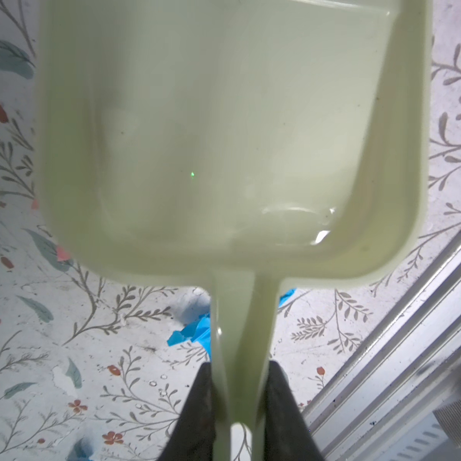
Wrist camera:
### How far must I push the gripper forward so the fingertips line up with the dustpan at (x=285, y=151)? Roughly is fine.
0.05 meters in the pointing direction.

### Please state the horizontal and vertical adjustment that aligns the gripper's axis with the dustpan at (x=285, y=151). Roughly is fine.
Move the gripper 0.02 meters right and 0.07 meters up.

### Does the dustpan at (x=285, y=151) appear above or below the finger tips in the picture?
The dustpan at (x=285, y=151) appears above the finger tips in the picture.

